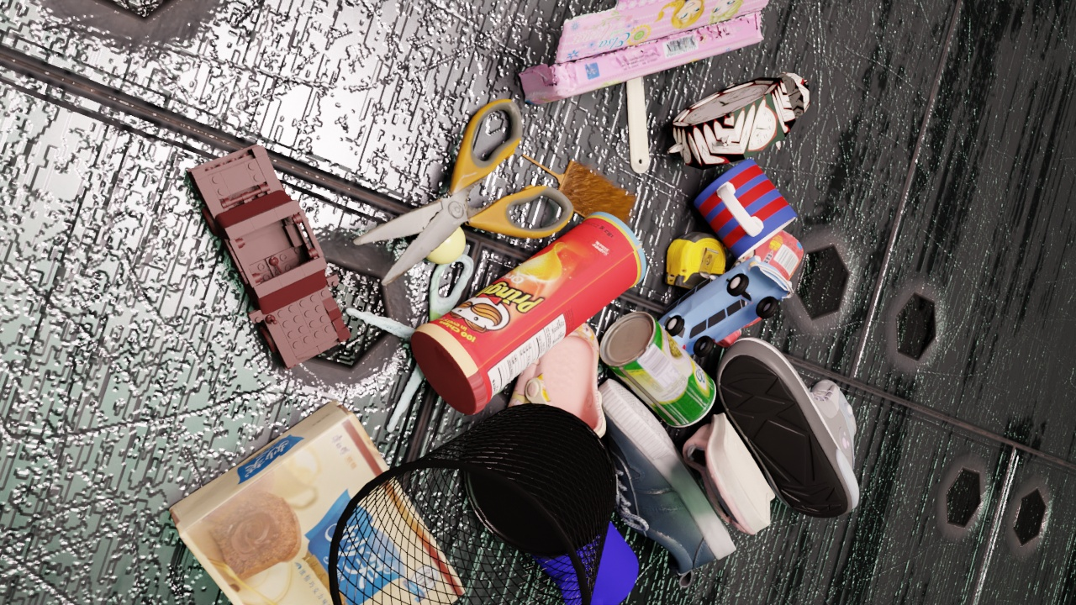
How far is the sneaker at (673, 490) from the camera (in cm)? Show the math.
Edge pixels: (600, 384), (712, 562)
Real span across the line of sight ≈ 21.6 cm
Span in the image = √((712 - 600)² + (562 - 384)²) = 210 px
Focal length ≈ 770 px
Depth = focal length × real span / span in the image = 770 × 21.6 / 210 = 79.2 cm
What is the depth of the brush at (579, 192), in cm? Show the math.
Edge pixels: (522, 154), (629, 220)
Real span across the line of sight ≈ 12.2 cm
Span in the image = √((629 - 522)² + (220 - 154)²) = 126 px
Depth = focal length × real span / span in the image = 770 × 12.2 / 126 = 74.6 cm
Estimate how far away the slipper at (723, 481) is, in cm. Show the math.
Edge pixels: (700, 426), (763, 529)
Real span across the line of sight ≈ 12.0 cm
Span in the image = √((763 - 700)² + (529 - 426)²) = 121 px
Depth = focal length × real span / span in the image = 770 × 12.0 / 121 = 76.4 cm
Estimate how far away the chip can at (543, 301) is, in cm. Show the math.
Edge pixels: (429, 383), (640, 244)
Real span across the line of sight ≈ 22.6 cm
Span in the image = √((640 - 429)² + (383 - 244)²) = 253 px
Depth = focal length × real span / span in the image = 770 × 22.6 / 253 = 68.8 cm
